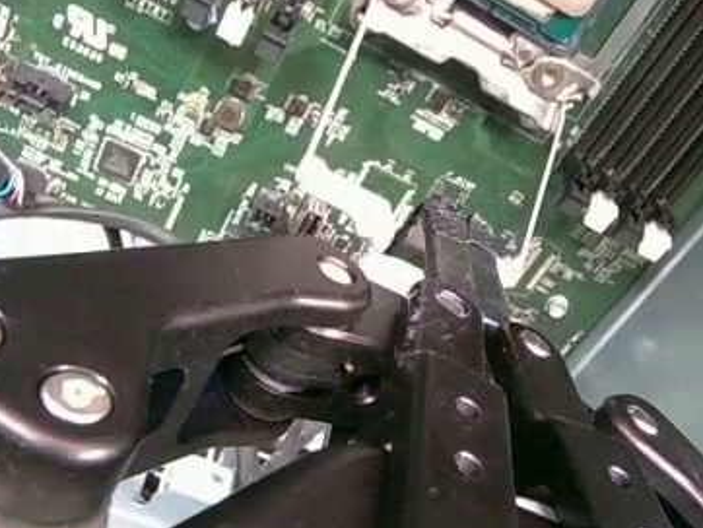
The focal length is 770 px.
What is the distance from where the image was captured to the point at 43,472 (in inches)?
2.55

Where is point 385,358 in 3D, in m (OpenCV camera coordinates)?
(0.005, 0.014, 0.111)

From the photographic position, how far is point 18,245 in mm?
269

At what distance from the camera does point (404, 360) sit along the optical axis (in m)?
0.103

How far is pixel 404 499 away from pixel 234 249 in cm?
4.7

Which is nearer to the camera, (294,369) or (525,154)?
(294,369)

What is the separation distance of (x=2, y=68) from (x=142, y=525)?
132 mm

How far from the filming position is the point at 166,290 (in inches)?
3.58

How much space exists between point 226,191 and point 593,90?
0.369ft

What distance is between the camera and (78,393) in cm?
7.0

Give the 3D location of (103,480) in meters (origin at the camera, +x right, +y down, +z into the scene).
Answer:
(-0.022, 0.019, 0.068)

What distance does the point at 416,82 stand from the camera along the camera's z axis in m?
0.221

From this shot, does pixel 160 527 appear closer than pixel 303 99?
Yes

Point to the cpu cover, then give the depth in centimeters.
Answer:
(453,37), 20.4 centimeters

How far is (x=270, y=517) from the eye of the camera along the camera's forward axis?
71 mm

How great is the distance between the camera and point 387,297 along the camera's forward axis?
0.125 m

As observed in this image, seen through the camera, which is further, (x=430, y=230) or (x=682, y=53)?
(x=682, y=53)

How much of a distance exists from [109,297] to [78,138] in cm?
16.4
